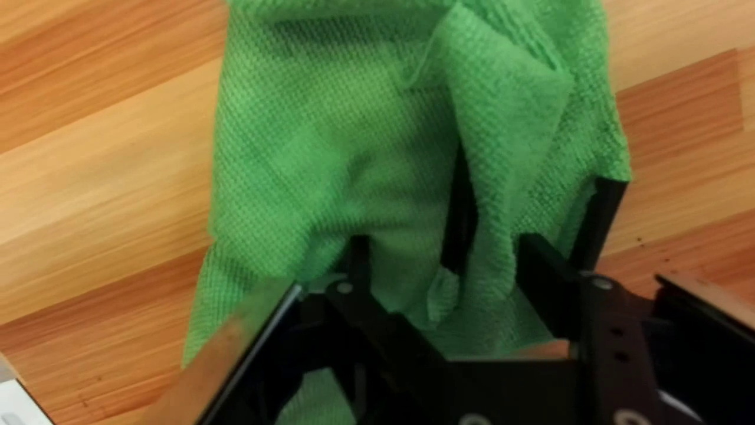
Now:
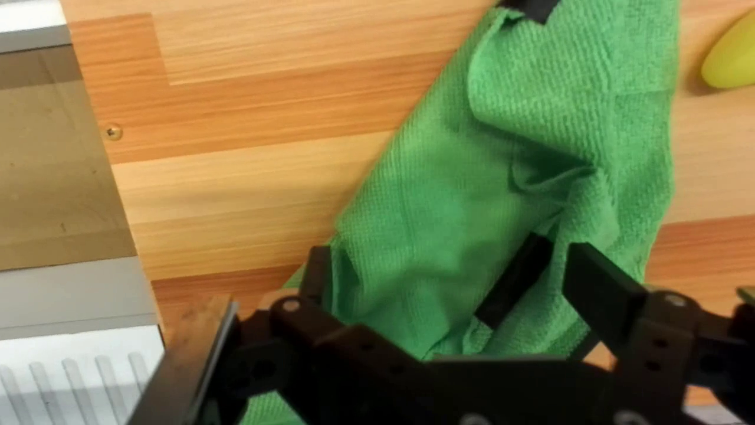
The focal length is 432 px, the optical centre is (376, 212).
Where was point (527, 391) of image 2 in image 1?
on the gripper
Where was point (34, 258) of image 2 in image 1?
out of view
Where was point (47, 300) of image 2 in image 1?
out of view
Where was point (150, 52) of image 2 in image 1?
out of view
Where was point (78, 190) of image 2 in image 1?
out of view
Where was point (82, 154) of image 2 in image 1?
out of view
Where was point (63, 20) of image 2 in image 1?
out of view
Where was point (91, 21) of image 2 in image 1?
out of view
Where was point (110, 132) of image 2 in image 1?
out of view
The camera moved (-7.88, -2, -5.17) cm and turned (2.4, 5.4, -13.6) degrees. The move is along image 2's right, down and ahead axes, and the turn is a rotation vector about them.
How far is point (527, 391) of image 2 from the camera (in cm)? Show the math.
Match in image 1: it moves with the camera, so can't triangulate
Depth by eye ≈ 8.4 cm
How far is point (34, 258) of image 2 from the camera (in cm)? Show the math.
Match in image 1: out of view, so can't triangulate
Depth by eye ≈ 32.5 cm
